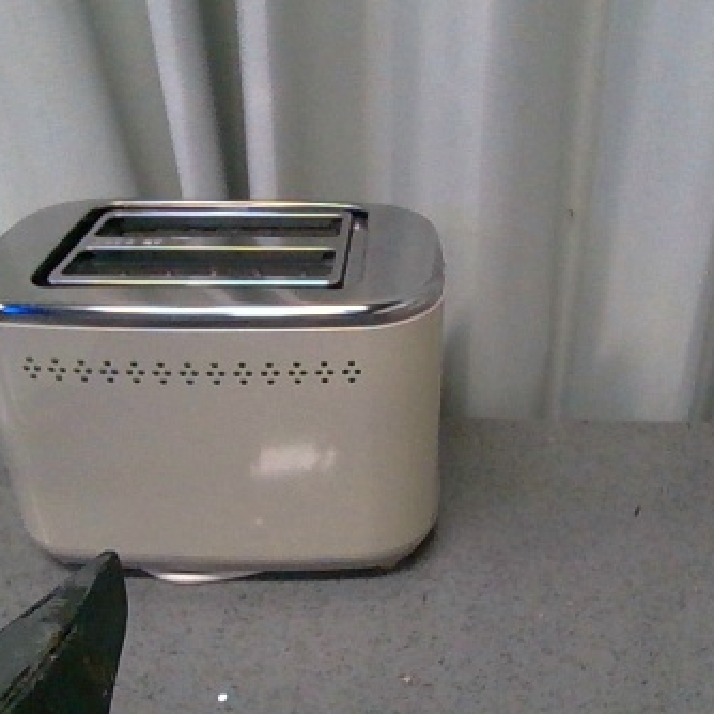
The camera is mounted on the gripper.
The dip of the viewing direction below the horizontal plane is 28°.
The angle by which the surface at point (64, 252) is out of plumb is 85°.
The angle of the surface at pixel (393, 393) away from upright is 3°.
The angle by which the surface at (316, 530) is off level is 89°.
